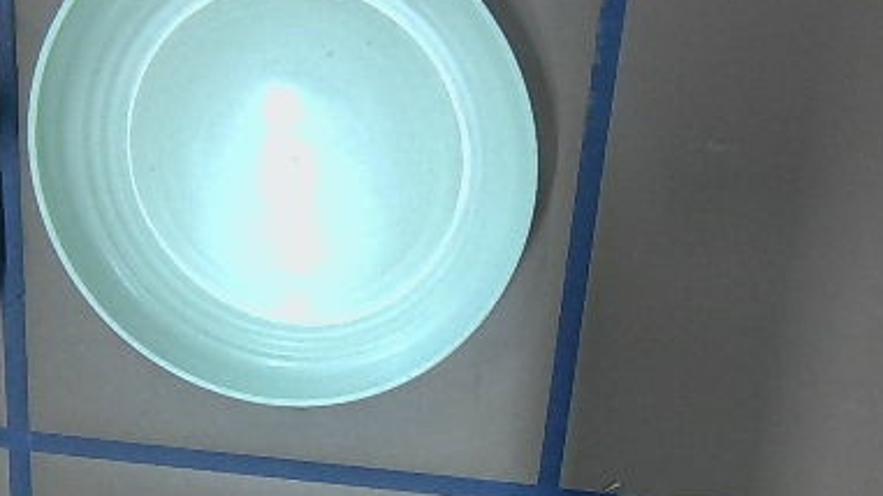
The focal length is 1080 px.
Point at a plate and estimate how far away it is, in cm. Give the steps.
Position in the image: (283, 144)
Endpoints: (28, 148), (536, 148)
Size in the image = 536 - 28 = 508 px
Physical size ≈ 19.6 cm
Distance = focal length · physical size / size in the image = 1080 · 19.6 / 508 = 41.7 cm
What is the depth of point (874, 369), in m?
0.469
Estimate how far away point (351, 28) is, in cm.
41.9
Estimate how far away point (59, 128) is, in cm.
42.0
